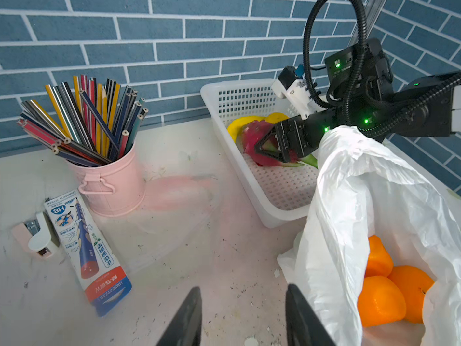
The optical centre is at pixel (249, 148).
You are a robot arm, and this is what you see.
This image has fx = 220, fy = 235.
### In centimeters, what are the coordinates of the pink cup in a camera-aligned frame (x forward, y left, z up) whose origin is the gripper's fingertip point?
[22.6, 18.8, 2.5]

